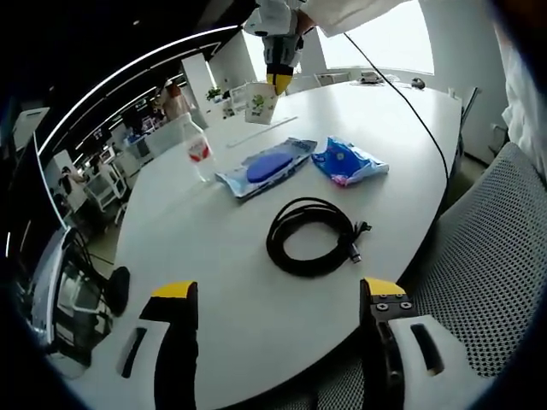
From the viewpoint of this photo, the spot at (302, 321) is 0.151 m away.
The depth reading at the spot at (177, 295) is 0.083 m.
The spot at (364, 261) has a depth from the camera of 0.181 m.
